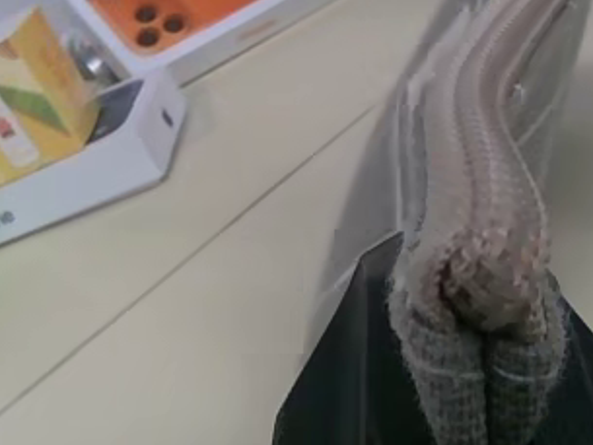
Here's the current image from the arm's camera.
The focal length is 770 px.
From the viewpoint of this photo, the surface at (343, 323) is 3.0 inches away.
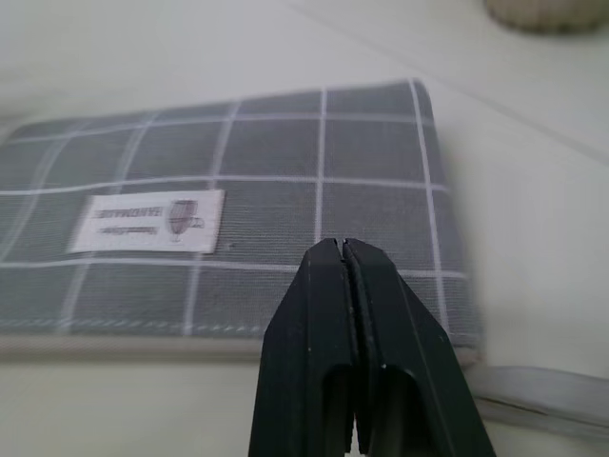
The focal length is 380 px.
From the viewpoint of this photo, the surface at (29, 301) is 5.2 inches away.
